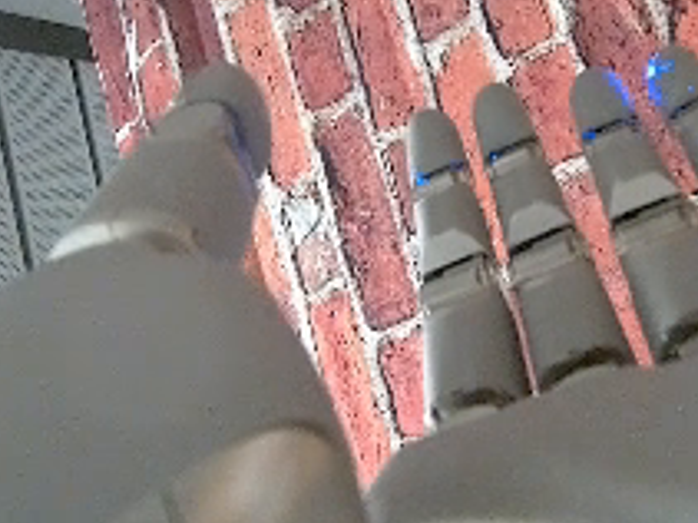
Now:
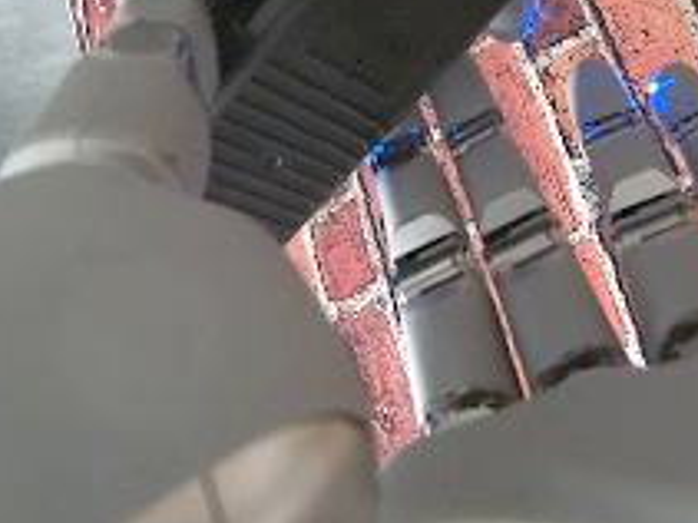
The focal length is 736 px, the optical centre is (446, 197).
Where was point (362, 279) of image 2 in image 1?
[339, 88]
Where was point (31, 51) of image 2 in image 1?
out of view
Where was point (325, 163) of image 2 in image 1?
moved
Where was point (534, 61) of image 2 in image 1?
out of view
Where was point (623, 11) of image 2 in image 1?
out of view
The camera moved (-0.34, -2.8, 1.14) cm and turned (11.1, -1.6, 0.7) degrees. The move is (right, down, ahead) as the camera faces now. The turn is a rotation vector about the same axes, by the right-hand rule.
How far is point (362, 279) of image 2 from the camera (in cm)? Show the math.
Same point in image 1: (339, 88)
Lens distortion: small, but non-square pixels can throw off triangulation
Depth by eye ≈ 68.9 cm
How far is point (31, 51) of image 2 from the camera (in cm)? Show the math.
Same point in image 1: out of view, so can't triangulate
Depth by eye ≈ 119.5 cm
